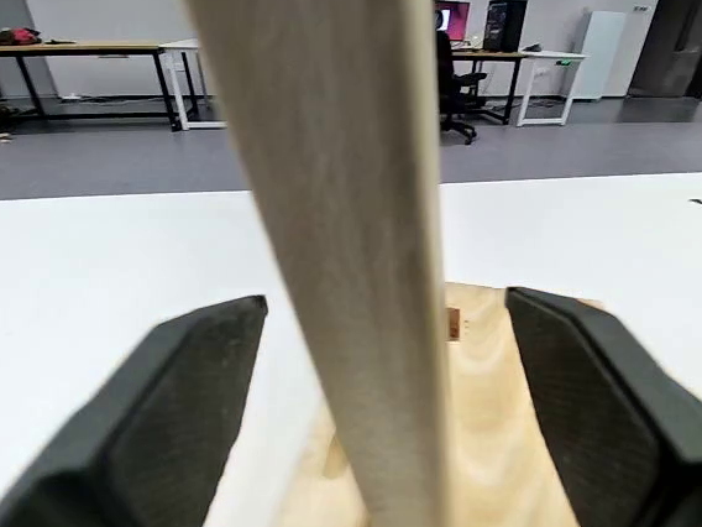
Euclidean point (239, 59)–point (235, 339) (inches) ... 2.3
depth at point (172, 417) (inches) ... 2.4
range point (224, 413) to point (443, 445) (inches) ... 1.9
point (239, 59) camera depth (inches) ... 1.7
point (224, 413) depth from viewpoint (inches) ... 3.0
distance from camera to point (424, 495) (inches) ... 3.4
